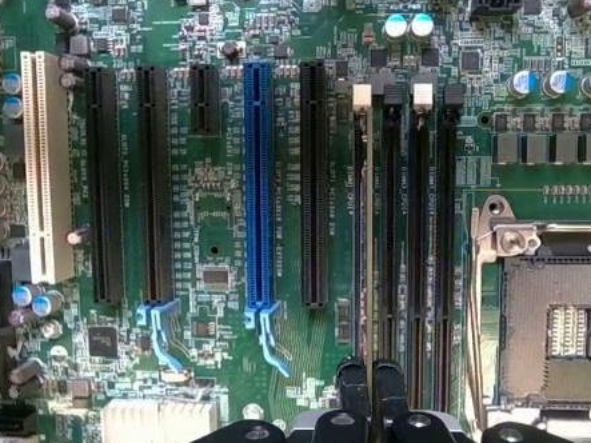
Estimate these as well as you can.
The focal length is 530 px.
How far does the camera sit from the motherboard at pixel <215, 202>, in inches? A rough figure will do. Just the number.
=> 8
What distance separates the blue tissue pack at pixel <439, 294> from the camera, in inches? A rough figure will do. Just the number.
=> not visible
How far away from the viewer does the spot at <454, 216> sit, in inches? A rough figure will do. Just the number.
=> 8
